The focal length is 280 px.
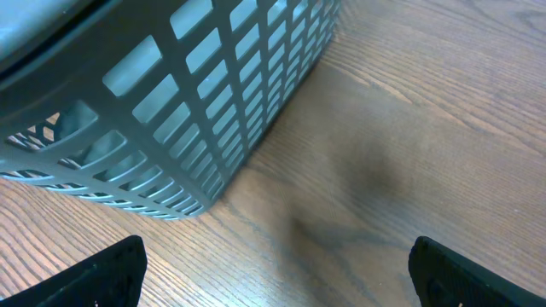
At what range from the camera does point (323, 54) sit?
41.4 centimetres

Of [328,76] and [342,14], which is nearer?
[328,76]

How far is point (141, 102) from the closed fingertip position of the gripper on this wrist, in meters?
0.090

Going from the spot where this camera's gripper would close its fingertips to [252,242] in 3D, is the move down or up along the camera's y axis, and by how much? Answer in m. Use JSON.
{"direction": "down", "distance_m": 0.063}

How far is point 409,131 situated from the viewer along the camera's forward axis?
0.350 m

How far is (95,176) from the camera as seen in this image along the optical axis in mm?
142

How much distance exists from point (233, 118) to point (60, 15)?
144mm

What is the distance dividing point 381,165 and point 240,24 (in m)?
0.244

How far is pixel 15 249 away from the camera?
12.11 inches

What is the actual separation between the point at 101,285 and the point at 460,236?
0.333 meters

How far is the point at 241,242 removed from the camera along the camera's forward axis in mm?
301

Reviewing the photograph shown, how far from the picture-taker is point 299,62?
29.7 cm

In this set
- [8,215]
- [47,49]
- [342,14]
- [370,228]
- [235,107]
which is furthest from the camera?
[342,14]

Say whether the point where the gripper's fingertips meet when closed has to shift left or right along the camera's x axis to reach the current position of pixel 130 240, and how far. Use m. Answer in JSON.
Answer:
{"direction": "left", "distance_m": 0.046}

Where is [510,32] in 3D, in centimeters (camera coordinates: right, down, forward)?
(35.9, -18.5, 41.8)

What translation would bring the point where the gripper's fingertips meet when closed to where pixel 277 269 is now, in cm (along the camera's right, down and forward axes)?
(0.3, 8.6, 19.3)

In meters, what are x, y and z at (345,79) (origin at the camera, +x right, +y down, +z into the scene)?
(0.099, -0.105, 0.391)

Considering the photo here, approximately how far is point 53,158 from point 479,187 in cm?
38.6

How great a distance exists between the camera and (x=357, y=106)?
1.217 ft

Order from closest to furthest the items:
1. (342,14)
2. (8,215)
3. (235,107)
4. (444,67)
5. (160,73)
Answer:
(160,73) → (235,107) → (8,215) → (444,67) → (342,14)

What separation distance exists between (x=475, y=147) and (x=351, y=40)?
228mm

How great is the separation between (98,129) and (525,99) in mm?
482

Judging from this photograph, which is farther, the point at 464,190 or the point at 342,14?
the point at 342,14

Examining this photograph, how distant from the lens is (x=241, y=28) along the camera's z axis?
162 millimetres

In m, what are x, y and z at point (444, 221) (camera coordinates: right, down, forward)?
(0.186, 0.074, 0.301)

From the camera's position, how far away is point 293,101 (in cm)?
37.8

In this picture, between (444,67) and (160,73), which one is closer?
(160,73)
